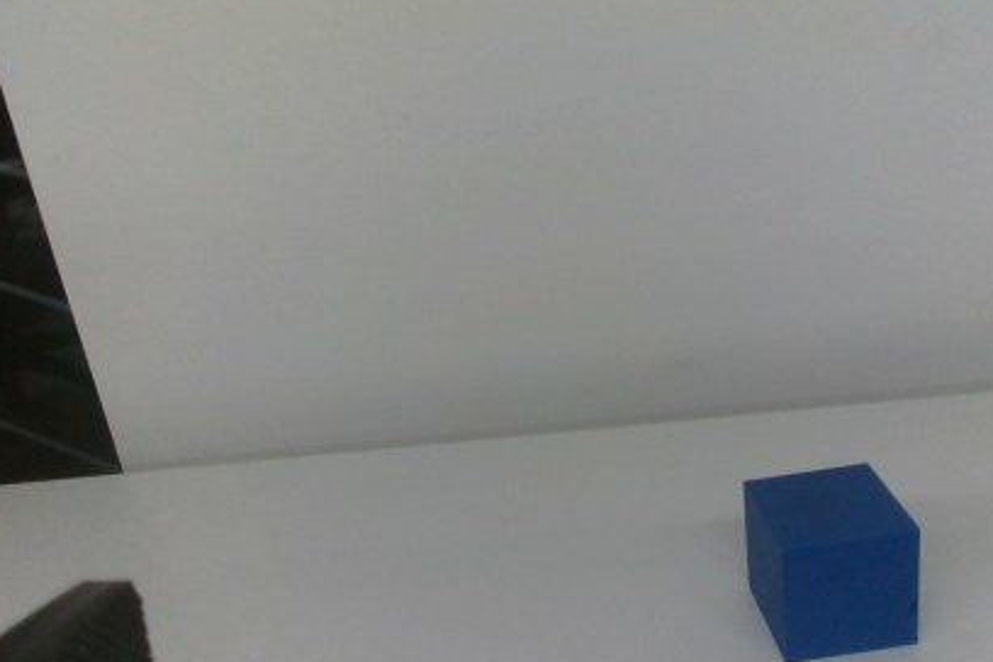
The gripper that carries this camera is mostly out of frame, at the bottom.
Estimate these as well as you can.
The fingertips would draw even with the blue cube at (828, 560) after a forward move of 23.6 cm.
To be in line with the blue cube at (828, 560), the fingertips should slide 9.8 cm to the right.
